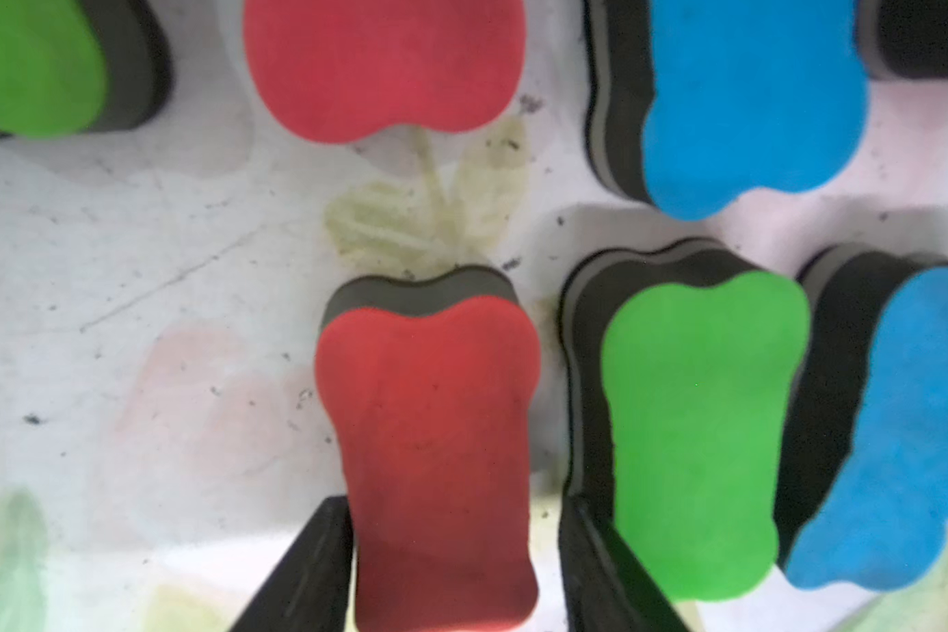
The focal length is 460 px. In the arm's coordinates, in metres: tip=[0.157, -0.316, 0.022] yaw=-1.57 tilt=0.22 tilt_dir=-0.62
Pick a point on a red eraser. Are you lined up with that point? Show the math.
Red eraser: pixel (434, 451)
Where the gripper would land: (456, 522)
Gap right in the picture: about -0.004 m
Gap up in the picture: about 0.021 m
Picture right, in the arm's axes = (cos(yaw), sin(yaw)) = (cos(-1.57), sin(-1.57)) = (0.001, -1.000)
Picture up, in the arm's axes = (-sin(yaw), cos(yaw)) = (1.000, 0.001)
Move = gap right * picture right + gap up * picture up = -0.004 * (0.001, -1.000) + 0.021 * (1.000, 0.001) = (0.021, 0.004) m
Target = tip + move = (0.157, -0.316) + (0.021, 0.004) = (0.178, -0.312) m
Distance to move = sqrt(0.021^2 + 0.004^2) = 0.021 m
Lined up (within 0.02 m)? 0.021 >= 0.02, so no
